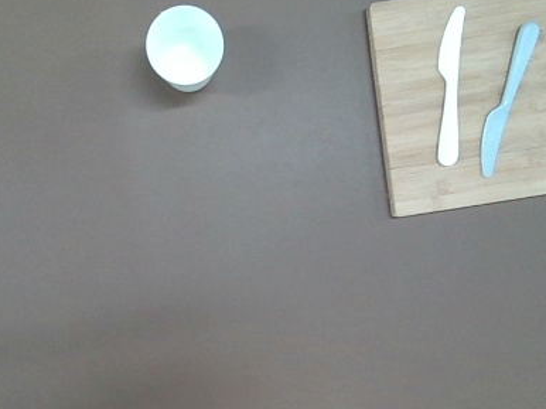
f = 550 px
Planning a pinch grasp on the cup: how wide is it? Use centimetres. A rough figure will do. Digits only.
8

